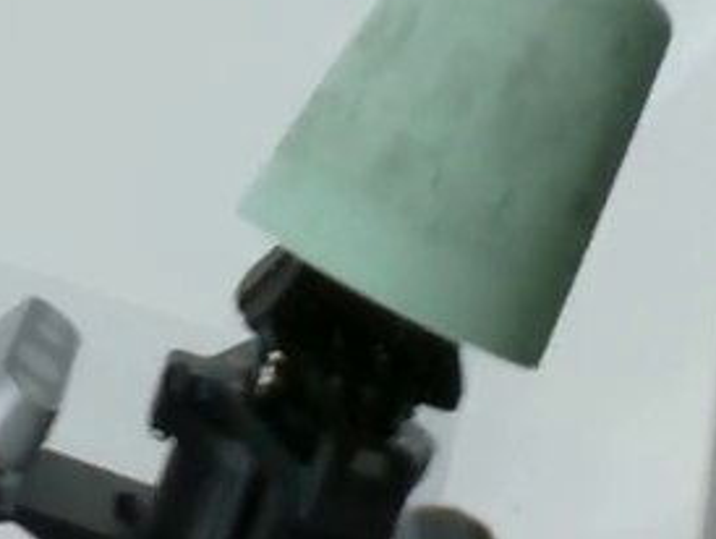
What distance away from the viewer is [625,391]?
1.058m

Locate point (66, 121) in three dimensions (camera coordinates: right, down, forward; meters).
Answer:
(-0.259, -0.132, 1.388)

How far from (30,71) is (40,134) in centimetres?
11.3

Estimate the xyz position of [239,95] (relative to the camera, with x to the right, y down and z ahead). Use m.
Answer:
(-0.096, -0.142, 1.280)

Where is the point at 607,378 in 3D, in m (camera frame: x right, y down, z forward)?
(0.166, 0.072, 1.099)

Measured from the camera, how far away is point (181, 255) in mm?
1590

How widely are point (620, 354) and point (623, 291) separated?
2.04 inches

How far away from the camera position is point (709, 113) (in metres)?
1.052

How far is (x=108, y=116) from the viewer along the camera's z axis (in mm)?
1361

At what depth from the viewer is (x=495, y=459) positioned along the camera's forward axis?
131.2 cm

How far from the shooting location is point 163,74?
128.0 cm

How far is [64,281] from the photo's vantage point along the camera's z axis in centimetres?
171.3

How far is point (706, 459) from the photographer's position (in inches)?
35.67

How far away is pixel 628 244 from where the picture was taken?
3.718 feet
